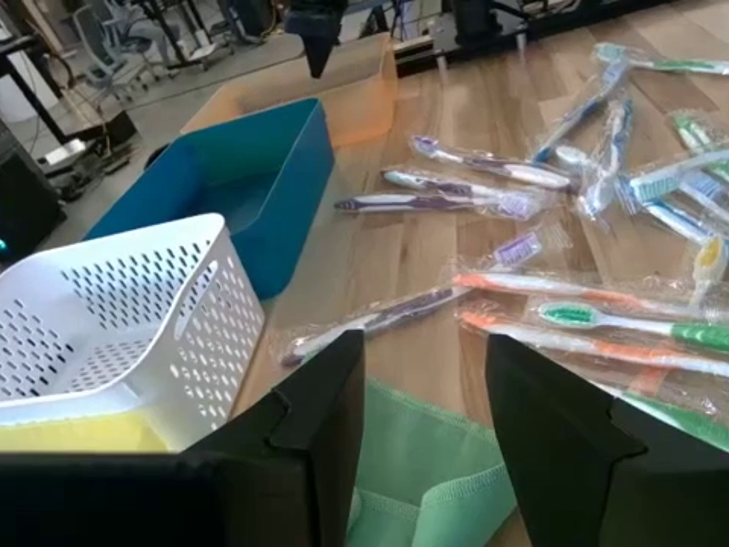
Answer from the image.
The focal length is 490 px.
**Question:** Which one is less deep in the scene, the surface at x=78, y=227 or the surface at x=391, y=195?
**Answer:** surface at x=391, y=195

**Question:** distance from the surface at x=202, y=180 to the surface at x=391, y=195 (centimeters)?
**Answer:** 27.9

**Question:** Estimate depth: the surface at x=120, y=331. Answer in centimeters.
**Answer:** 41.2

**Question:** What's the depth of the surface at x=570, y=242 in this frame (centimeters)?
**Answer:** 32.6

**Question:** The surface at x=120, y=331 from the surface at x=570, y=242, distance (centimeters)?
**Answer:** 35.8

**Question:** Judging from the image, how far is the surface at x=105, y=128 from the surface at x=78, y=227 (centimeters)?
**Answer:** 108.3

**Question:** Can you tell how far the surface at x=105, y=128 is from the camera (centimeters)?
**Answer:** 380.2

